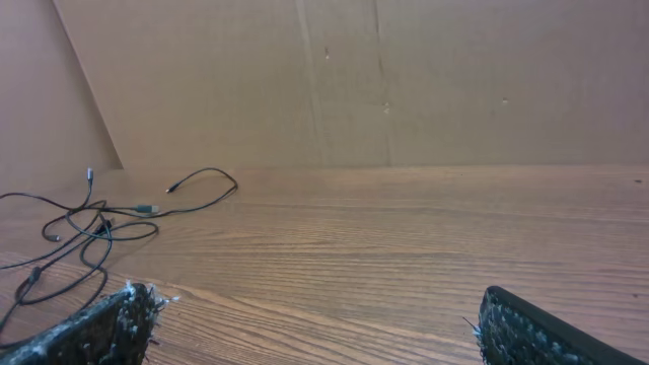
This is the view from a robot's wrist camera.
[INFO] camera-to-pixel 523,179 distance: 51 cm
[INFO] camera-to-pixel 514,248 distance: 37 cm
[INFO] camera-to-pixel 629,319 distance: 27 cm
[INFO] camera-to-pixel 308,246 distance: 45 cm
[INFO] camera-to-pixel 561,187 distance: 47 cm
[INFO] camera-to-pixel 547,117 distance: 51 cm
[INFO] direct distance pixel 629,319–pixel 308,246: 33 cm
